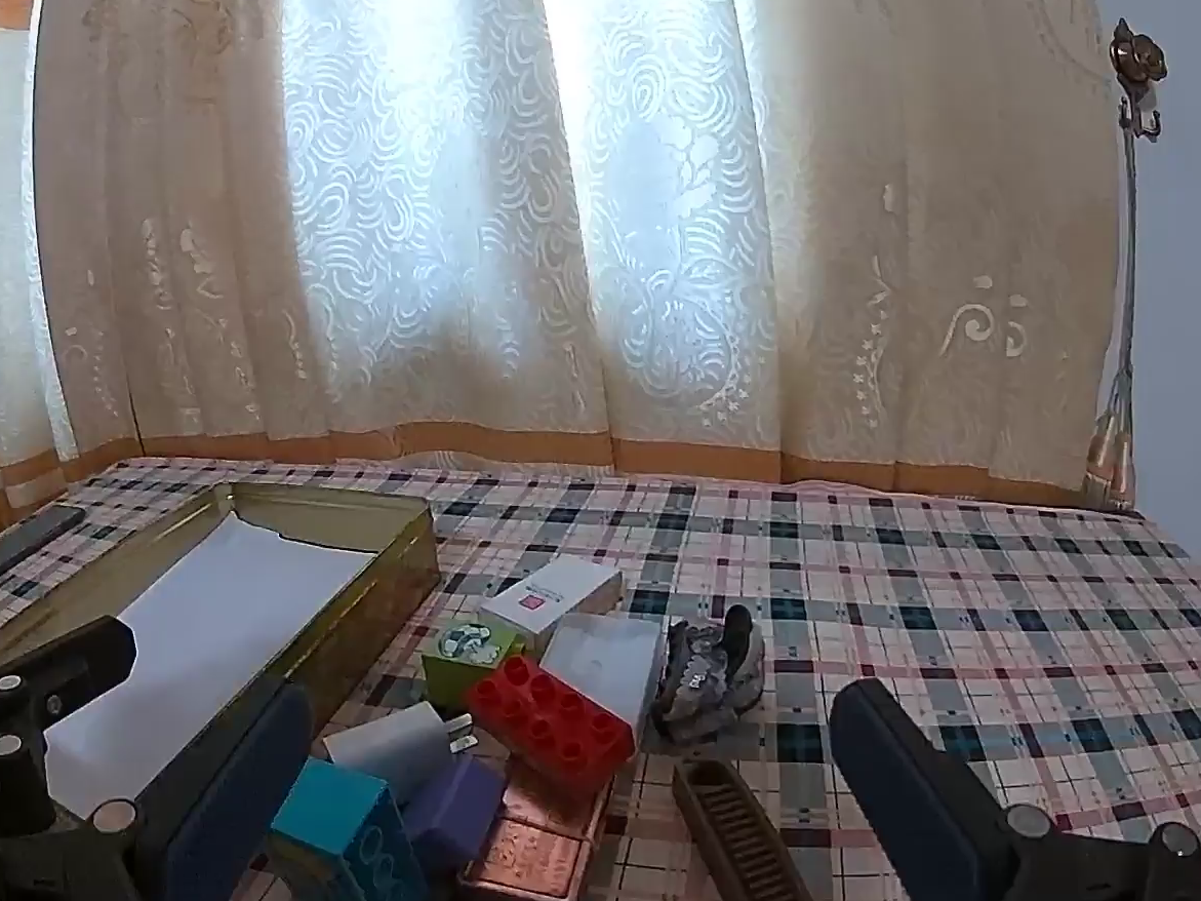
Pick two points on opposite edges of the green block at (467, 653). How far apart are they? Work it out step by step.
Actual size ~ 4.8 cm
Endpoints: (426, 695), (495, 626)
Size in the image = sqrt((495 - 426)**2 + (695 - 626)**2) = 98 px
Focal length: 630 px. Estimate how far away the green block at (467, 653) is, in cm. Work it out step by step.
Depth = focal length * actual size / size in the image = 630 * 4.8 / 98 = 30.9 cm
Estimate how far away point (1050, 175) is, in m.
0.340
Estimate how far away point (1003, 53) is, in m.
0.306
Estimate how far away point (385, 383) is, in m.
0.580
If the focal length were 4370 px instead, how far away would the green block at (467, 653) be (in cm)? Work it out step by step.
Depth = focal length * actual size / size in the image = 4370 * 4.8 / 98 = 214.0 cm
